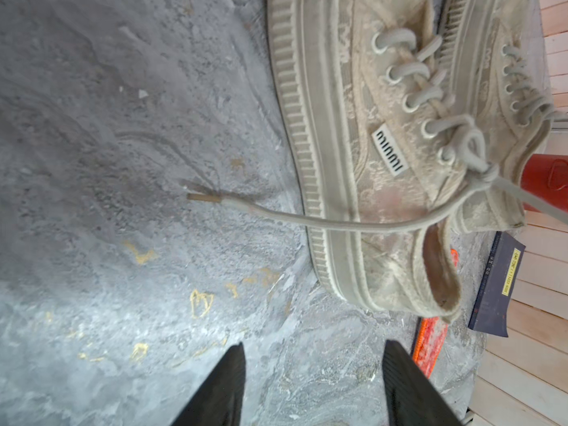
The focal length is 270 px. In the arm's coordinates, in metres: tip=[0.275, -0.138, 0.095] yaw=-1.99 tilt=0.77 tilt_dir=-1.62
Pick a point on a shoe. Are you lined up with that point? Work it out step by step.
Shoe: pixel (487, 10)
Going straight down, the gripper lands at: (220, 272)
Error right in the picture ≈ 0.218 m
Error up in the picture ≈ 0.165 m
Picture right, in the arm's axes = (cos(yaw), sin(yaw)) = (cos(-1.99), sin(-1.99)) = (-0.407, -0.913)
Picture up, in the arm's axes = (-sin(yaw), cos(yaw)) = (0.913, -0.407)
Move = error right × picture right + error up × picture up = 0.218 × (-0.407, -0.913) + 0.165 × (0.913, -0.407) = (0.062, -0.266) m
Goal = tip + move = (0.275, -0.138) + (0.062, -0.266) = (0.337, -0.404) m
Distance to move = √(0.062² + (-0.266)²) = 0.273 m
Lined up (within 0.02 m)? 0.273 ≥ 0.02, so no
